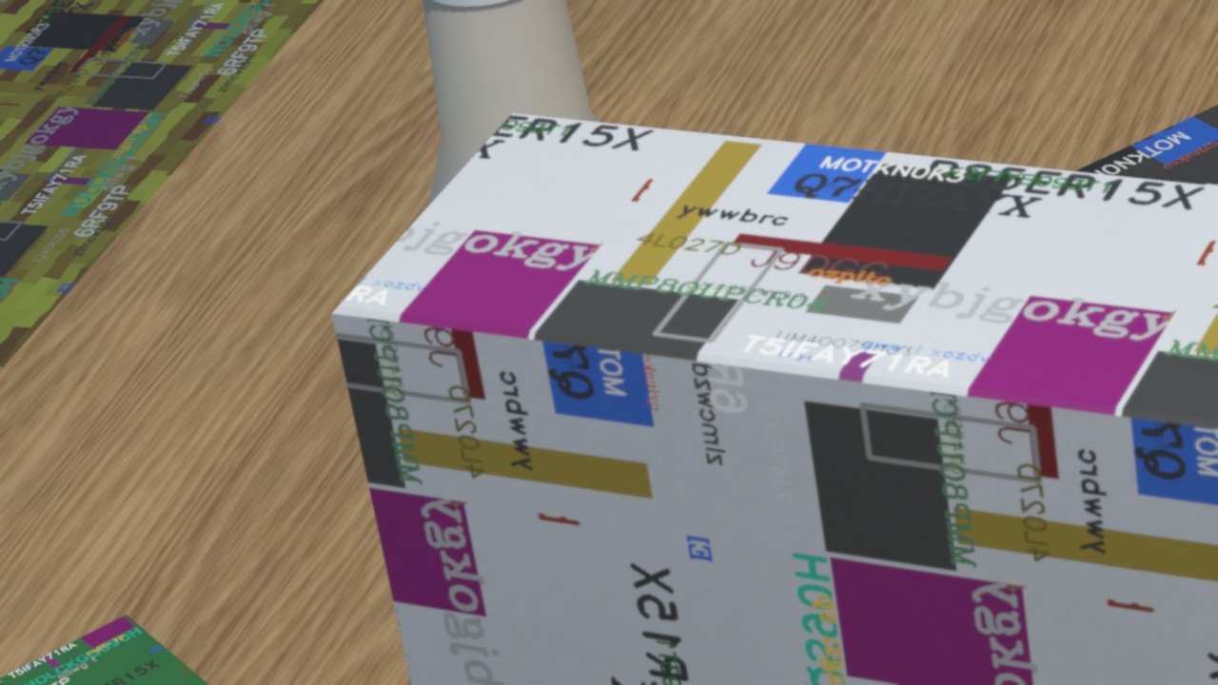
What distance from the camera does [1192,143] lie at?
1063 mm

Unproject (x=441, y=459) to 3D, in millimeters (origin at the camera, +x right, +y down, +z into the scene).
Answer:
(-24, 17, 585)

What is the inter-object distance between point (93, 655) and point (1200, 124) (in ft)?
1.035

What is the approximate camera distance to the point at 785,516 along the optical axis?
0.563 metres

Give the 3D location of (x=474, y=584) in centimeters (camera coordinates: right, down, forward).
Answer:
(-1.9, 3.5, 59.6)

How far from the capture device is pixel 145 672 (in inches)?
39.59

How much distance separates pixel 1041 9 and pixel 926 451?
0.723 metres

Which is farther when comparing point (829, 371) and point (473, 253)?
point (473, 253)

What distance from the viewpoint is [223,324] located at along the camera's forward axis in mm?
1166

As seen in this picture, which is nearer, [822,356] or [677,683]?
[822,356]

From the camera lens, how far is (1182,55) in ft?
3.991

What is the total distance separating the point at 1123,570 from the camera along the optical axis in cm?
54.2

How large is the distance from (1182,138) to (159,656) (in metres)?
0.294

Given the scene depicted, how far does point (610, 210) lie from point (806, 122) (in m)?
0.630

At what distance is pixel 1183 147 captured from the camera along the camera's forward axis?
41.79 inches

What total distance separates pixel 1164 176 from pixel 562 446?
0.503m

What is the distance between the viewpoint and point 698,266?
1.882ft

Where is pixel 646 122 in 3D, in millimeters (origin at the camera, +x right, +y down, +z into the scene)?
(11, -66, 1230)

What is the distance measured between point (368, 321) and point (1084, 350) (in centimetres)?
10.2

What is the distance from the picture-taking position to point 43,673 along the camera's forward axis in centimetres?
101.2

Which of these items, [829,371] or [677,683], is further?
[677,683]
